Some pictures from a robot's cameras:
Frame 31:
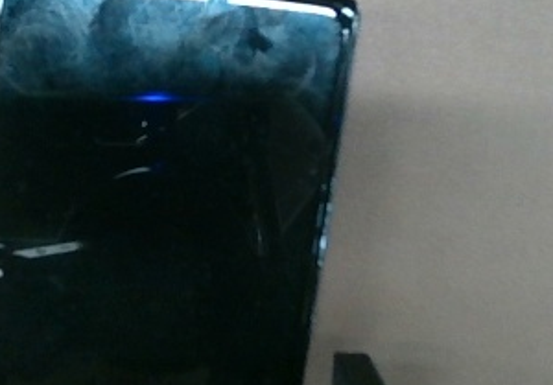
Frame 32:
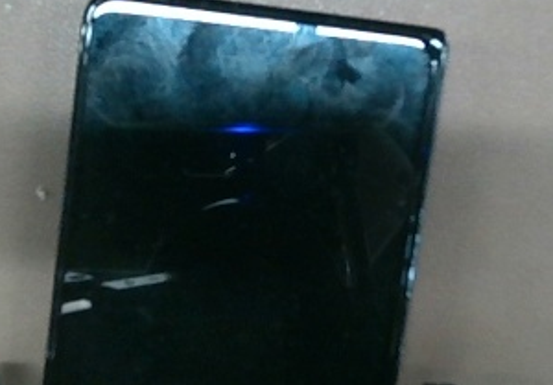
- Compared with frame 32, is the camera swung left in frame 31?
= no
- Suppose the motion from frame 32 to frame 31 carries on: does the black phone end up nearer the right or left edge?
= left
